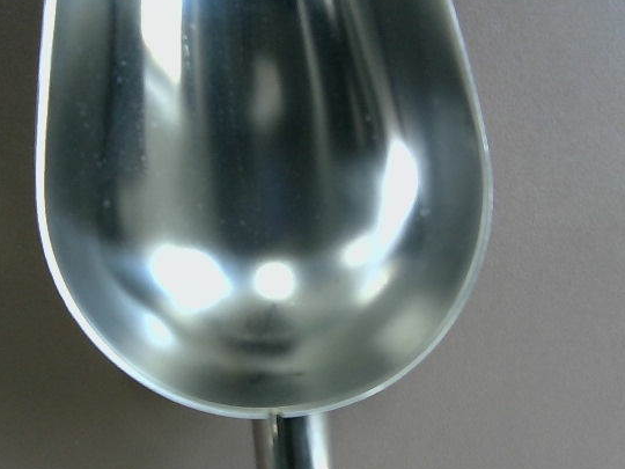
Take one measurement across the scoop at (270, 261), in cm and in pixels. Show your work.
True size ~ 10.2 cm
Edge pixels: (48, 261), (479, 261)
Size in the image = 479 - 48 = 431 px
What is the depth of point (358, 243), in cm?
14.1
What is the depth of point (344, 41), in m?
0.137
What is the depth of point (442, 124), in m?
0.137
